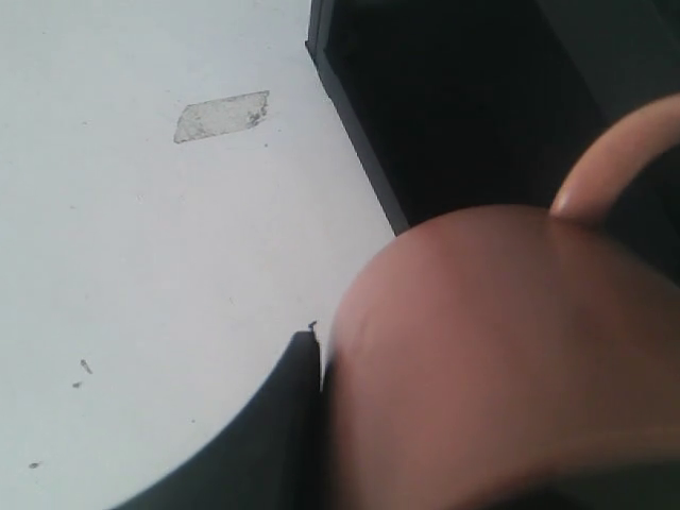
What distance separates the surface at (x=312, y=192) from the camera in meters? about 0.271 m
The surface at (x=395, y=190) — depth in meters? about 0.258 m
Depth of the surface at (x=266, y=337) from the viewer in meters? about 0.242 m
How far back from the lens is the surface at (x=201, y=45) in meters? about 0.295 m
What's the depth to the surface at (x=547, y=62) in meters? about 0.303 m
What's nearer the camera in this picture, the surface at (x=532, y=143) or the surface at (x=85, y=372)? the surface at (x=85, y=372)
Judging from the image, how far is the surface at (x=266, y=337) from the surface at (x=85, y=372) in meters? about 0.078 m
